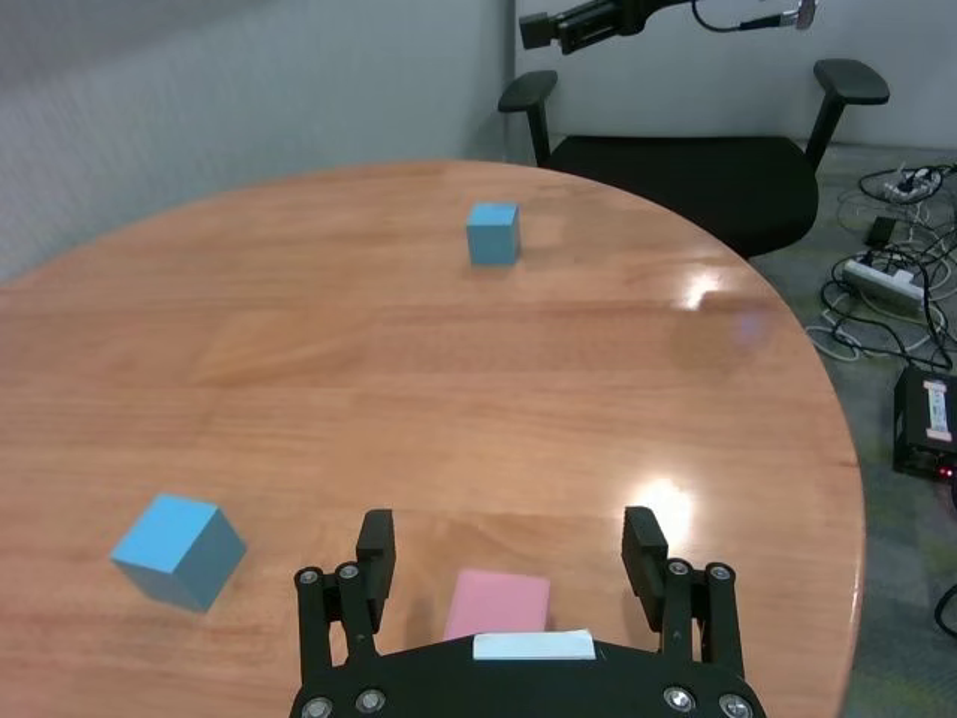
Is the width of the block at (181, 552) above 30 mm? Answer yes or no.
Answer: Yes
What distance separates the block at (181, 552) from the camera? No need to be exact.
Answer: ~214 mm
